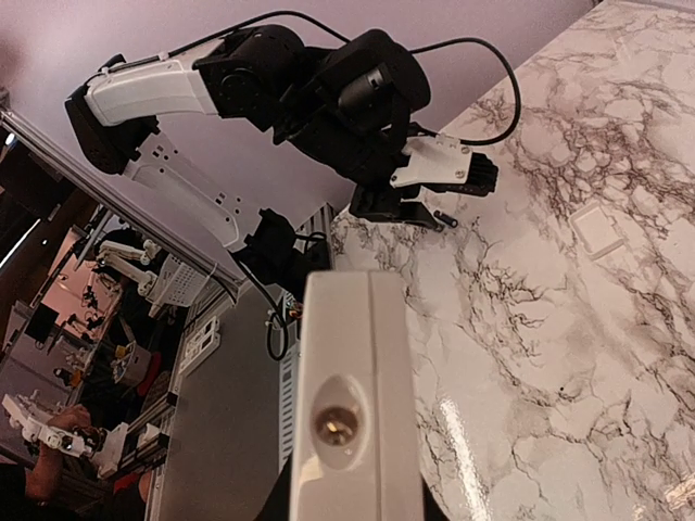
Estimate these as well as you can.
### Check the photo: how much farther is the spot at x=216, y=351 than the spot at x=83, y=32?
0.261 metres

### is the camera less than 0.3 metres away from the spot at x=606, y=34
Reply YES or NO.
NO

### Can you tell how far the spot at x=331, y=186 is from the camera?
0.732 metres

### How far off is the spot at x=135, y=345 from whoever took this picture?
2.147 metres

